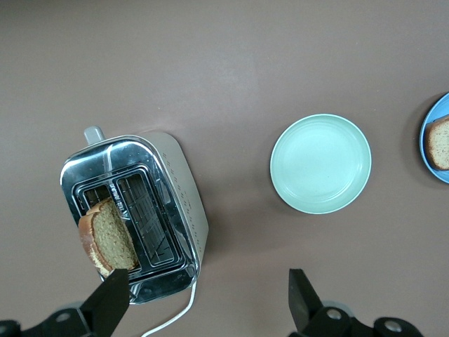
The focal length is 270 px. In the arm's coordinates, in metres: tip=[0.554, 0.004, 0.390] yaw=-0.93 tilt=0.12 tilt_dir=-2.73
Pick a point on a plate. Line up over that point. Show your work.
Plate: pixel (320, 164)
Where the gripper would land: (226, 162)
Offset right in the image ≈ 0.188 m
Offset up in the image ≈ -0.007 m
Image right, in the arm's axes = (cos(yaw), sin(yaw)) = (cos(-0.93), sin(-0.93)) = (0.598, -0.802)
Image up, in the arm's axes = (-sin(yaw), cos(yaw)) = (0.802, 0.598)
Move = offset right × image right + offset up × image up = 0.188 × (0.598, -0.802) + (-0.007) × (0.802, 0.598) = (0.107, -0.155) m
Goal = tip + move = (0.554, 0.004) + (0.107, -0.155) = (0.661, -0.151) m
Length of the move = √(0.107² + (-0.155)²) = 0.188 m
Lined up to begin with (within 0.02 m)? 0.188 ≥ 0.02, so no
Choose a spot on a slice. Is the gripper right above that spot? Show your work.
Slice: pixel (105, 236)
Where the gripper would land: (226, 162)
Offset right in the image ≈ -0.161 m
Offset up in the image ≈ -0.063 m
Image right, in the arm's axes = (cos(yaw), sin(yaw)) = (cos(-0.93), sin(-0.93)) = (0.598, -0.802)
Image up, in the arm's axes = (-sin(yaw), cos(yaw)) = (0.802, 0.598)
Move = offset right × image right + offset up × image up = -0.161 × (0.598, -0.802) + (-0.063) × (0.802, 0.598) = (-0.147, 0.091) m
Goal = tip + move = (0.554, 0.004) + (-0.147, 0.091) = (0.407, 0.095) m
Length of the move = √((-0.147)² + 0.091²) = 0.173 m
Lined up (within 0.02 m)? 0.173 ≥ 0.02, so no
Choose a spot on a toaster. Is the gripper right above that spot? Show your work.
Toaster: pixel (141, 171)
Where the gripper would land: (226, 162)
Offset right in the image ≈ -0.112 m
Offset up in the image ≈ 0.021 m (measured parallel to the ground, though from here the point appears below the landing spot)
Image right, in the arm's axes = (cos(yaw), sin(yaw)) = (cos(-0.93), sin(-0.93)) = (0.598, -0.802)
Image up, in the arm's axes = (-sin(yaw), cos(yaw)) = (0.802, 0.598)
Move = offset right × image right + offset up × image up = -0.112 × (0.598, -0.802) + 0.021 × (0.802, 0.598) = (-0.050, 0.102) m
Goal = tip + move = (0.554, 0.004) + (-0.050, 0.102) = (0.504, 0.106) m
Length of the move = √((-0.050)² + 0.102²) = 0.114 m
Lined up (within 0.02 m)? 0.114 ≥ 0.02, so no
